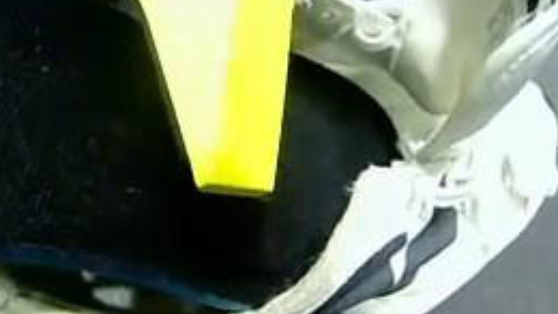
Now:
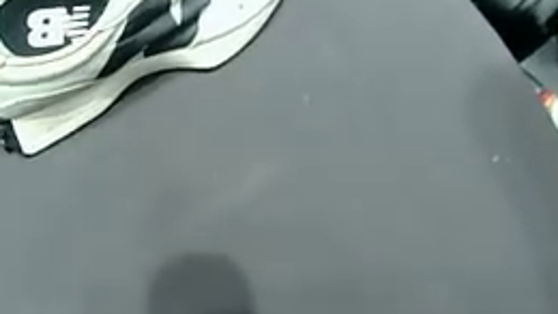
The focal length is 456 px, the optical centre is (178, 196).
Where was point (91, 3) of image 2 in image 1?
hidden
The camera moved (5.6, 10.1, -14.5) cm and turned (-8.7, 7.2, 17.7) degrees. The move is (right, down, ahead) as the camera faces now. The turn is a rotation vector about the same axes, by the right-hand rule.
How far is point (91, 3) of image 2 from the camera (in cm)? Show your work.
Match in image 1: hidden, so can't triangulate
Depth by eye ~ 29.9 cm
